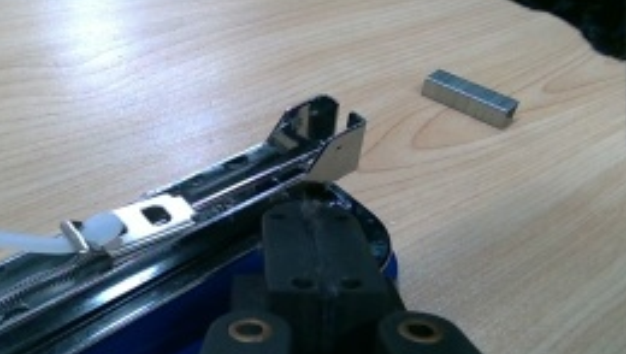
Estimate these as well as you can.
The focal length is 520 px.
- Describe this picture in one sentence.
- An opened stapler with a shiny metal channel is beside a black gripper over a light wood-grain table, with a strip of staples lying nearby.
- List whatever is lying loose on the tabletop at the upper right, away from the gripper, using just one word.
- Staples
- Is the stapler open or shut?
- Open, with its channel exposed
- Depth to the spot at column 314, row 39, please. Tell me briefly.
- Maybe 26.4 cm.
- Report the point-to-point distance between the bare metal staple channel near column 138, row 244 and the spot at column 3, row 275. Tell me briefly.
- It's about 2.1 cm.
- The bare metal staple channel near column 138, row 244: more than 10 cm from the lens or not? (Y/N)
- N
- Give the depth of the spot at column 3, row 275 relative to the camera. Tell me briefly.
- The depth is 7.4 cm.
